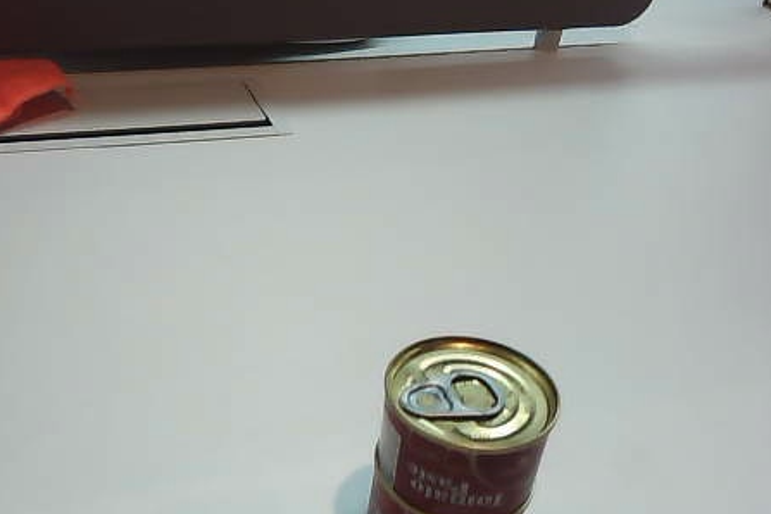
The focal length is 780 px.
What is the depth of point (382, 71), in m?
0.71
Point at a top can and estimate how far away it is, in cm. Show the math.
Position in the image: (471, 394)
Edge pixels: (386, 381), (558, 406)
Apparent span = sqrt((558 - 386)^2 + (406 - 381)^2) = 174 px
True span: about 5.3 cm
Distance from the camera = focal length * true span / apparent span = 780 * 5.3 / 174 = 23.8 cm
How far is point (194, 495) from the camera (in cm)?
30.6
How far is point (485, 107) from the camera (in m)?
0.65
